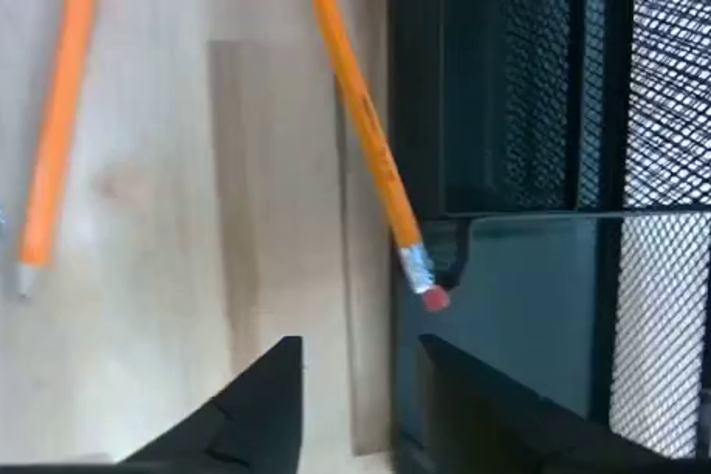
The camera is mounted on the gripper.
is the organizer at column 603, row 109 on the right of the claw?
Yep.
The orange pencil at column 372, row 146: which way does the organizer at column 603, row 109 have to move to get there, right or left?
Left.
If the gripper moves 90 mm straight forward, do its fingertips undershoot the position level with the organizer at column 603, row 109?
Yep.
